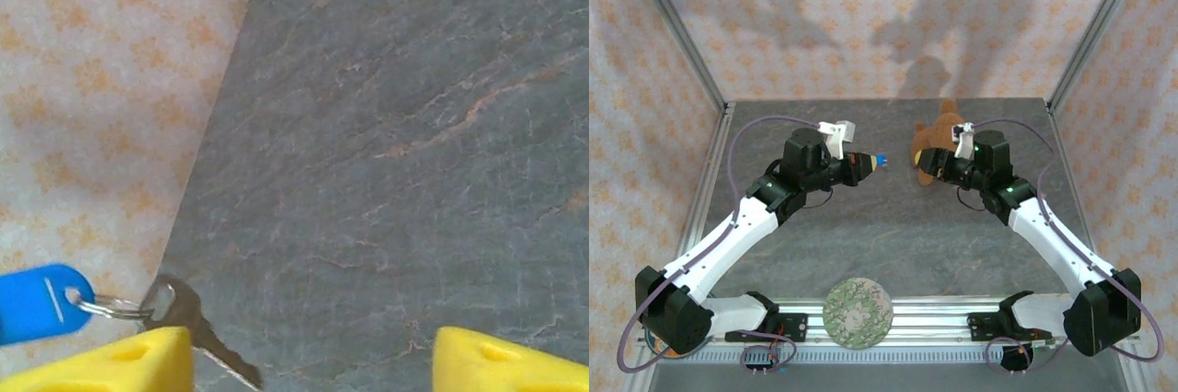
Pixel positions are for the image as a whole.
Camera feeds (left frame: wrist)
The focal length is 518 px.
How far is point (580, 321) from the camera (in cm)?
29.5
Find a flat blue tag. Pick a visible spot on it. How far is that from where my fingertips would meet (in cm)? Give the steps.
Where the fingertips would meet: pixel (313, 352), depth ~ 9.3 cm
Flat blue tag: pixel (35, 301), depth ~ 15.0 cm
Ahead = object depth - fingertip depth = 15.0 - 9.3 = 5.7 cm
Right of the fingertips ~ -8.1 cm
Down from the fingertips ~ 0.7 cm
Distance = sqrt(ahead**2 + right**2 + down**2) = sqrt(5.7**2 + (-8.1)**2 + 0.7**2) = 9.9 cm
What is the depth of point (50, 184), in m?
0.703
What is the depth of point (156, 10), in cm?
79.1
